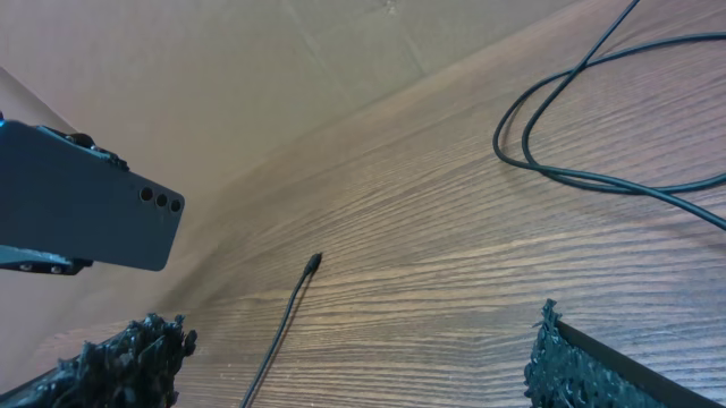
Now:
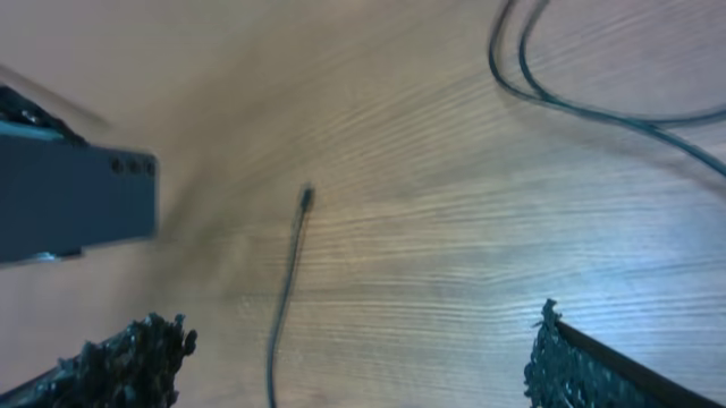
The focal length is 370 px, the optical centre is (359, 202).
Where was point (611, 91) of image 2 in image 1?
[606, 166]
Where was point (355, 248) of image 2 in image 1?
[349, 309]
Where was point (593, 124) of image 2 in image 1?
[590, 193]
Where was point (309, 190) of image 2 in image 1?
[316, 255]
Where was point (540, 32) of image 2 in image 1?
[541, 125]
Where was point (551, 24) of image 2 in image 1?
[551, 119]
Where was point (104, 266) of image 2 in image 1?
[108, 328]
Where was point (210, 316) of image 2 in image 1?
[190, 378]
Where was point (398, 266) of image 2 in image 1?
[389, 327]
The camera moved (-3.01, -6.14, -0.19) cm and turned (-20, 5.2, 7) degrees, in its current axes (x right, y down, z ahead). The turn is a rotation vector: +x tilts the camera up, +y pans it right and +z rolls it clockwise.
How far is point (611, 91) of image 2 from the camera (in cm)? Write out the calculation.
Match in image 1: (606, 166)
Lens distortion: small
With the camera's turn undone = (606, 166) rotated by (20, -5.2, -7) degrees = (570, 0)
Shift in y = 0 − 91 = -91 px
Pixels from centre = 0 − 202 = -202 px
Depth = (focal length × move down − pixels from centre × move ahead) / shift = (370 × (-6.14) − (-202) × (-0.19)) / (-91) = (-2271.8 − 38.38) / (-91) = -2310.18 / (-91) = 25.4 cm
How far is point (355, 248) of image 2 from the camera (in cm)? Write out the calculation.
Match in image 1: (349, 309)
Lens distortion: small
With the camera's turn undone = (349, 309) rotated by (20, -5.2, -7) degrees = (321, 180)
Shift in y = 180 − 248 = -68 px
Pixels from centre = 180 − 202 = -22 px
Depth = (focal length × move down − pixels from centre × move ahead) / shift = (370 × (-6.14) − (-22) × (-0.19)) / (-68) = (-2271.8 − 4.18) / (-68) = -2275.98 / (-68) = 33.5 cm
